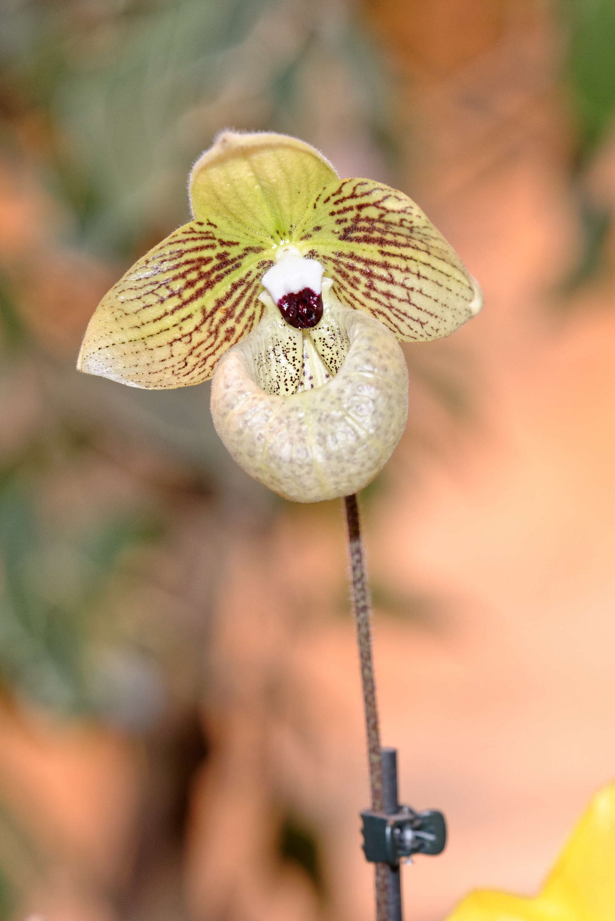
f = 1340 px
breadth of the pouch-shaped lip at column 316, row 418 = 3.8cm
the black plastic plant clip at column 402, row 834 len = 1.7cm
lens-to-pouch-shaped lip at column 316, row 418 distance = 27.2cm
